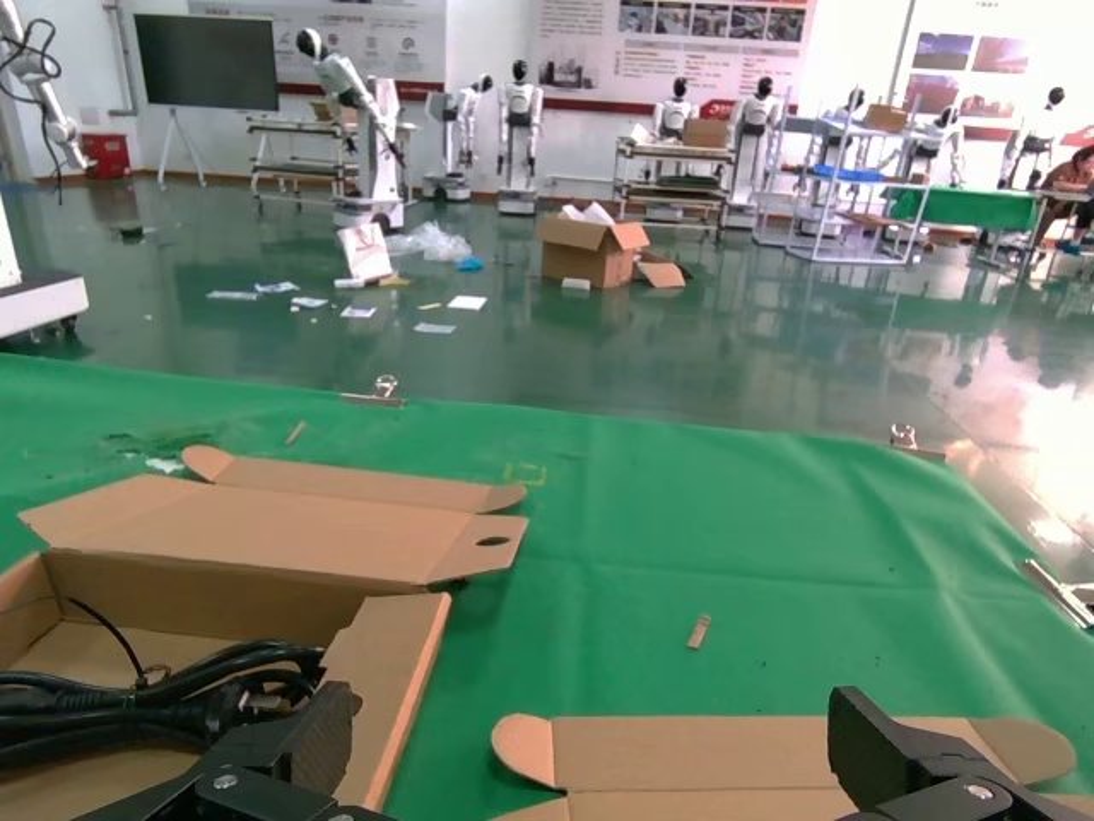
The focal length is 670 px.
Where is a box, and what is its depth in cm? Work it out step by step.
Pixel: (594, 252)
Edge pixels: (543, 249), (633, 257)
Apparent span = sqrt((633 - 543)**2 + (257 - 249)**2) = 90 px
Real span ~ 56.9 cm
Depth = focal length * real span / apparent span = 670 * 56.9 / 90 = 423.6 cm
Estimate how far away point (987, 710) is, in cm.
39.8
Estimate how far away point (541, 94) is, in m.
5.37
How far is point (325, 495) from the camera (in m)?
0.56
